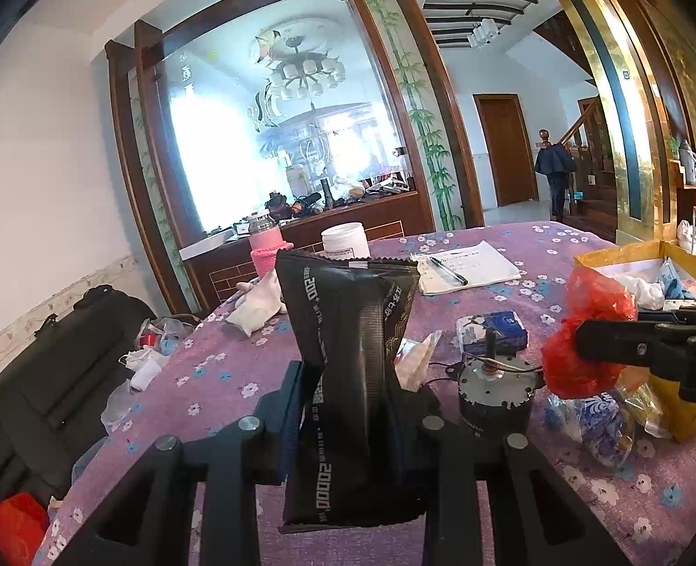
<question>Give me the range from the camera to the spot at <173, 328>. Measure in cm.</question>
<answer>That's 99 cm.</answer>
<question>Distance of the upright black pouch at <349, 353> from camera < 7.4 cm?</question>
<answer>No</answer>
<question>Between the spot at <485, 128> and the spot at <326, 197>, which is nearer the lens?</question>
<answer>The nearer one is the spot at <326, 197>.</answer>
